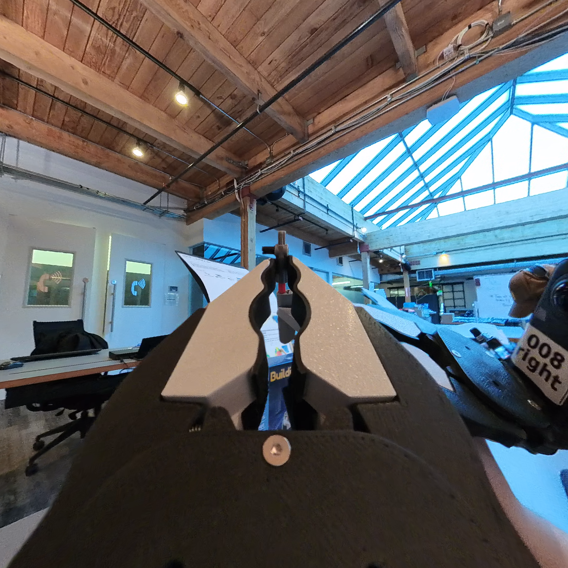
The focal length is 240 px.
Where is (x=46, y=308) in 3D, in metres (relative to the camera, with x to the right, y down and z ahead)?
(-3.299, 0.343, 3.312)

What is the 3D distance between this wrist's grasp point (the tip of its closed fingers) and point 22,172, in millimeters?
4682

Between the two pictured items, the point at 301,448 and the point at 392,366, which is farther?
the point at 392,366

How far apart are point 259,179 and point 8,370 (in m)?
3.310

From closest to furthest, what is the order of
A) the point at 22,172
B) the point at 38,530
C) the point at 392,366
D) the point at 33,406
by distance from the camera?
the point at 38,530 < the point at 392,366 < the point at 33,406 < the point at 22,172

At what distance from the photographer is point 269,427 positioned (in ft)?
1.497

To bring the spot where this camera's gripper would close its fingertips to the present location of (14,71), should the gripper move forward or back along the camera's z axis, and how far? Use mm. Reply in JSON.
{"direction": "forward", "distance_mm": 2223}

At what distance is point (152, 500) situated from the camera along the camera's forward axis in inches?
1.71

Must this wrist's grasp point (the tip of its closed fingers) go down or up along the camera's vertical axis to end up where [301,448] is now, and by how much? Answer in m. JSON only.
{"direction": "down", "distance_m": 0.049}

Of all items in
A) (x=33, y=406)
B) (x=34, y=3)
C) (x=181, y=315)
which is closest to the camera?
(x=33, y=406)

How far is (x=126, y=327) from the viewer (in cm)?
400.0

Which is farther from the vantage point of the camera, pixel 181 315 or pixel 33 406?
pixel 181 315

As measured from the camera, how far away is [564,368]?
12.8 cm

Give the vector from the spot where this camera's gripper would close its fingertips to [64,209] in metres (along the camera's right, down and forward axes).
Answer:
(-3.274, -1.095, 3.399)

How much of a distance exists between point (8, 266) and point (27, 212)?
30.41 inches

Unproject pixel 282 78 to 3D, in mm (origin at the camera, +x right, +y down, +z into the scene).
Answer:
(-14, -2149, 2496)

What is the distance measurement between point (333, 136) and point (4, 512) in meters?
3.895

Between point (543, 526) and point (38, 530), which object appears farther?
point (543, 526)

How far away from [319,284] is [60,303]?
15.169 feet

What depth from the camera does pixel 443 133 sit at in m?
4.362

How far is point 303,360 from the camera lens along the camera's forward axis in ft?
0.242

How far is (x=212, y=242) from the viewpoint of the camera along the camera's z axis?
4.776 m

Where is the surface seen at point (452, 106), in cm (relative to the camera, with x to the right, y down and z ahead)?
(150.9, -159.6, 213.8)

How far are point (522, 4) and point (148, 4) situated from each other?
8.961ft

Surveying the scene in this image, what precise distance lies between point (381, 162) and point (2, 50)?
521.9 cm

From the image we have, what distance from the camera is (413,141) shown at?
4344 millimetres

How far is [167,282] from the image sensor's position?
4.628 m
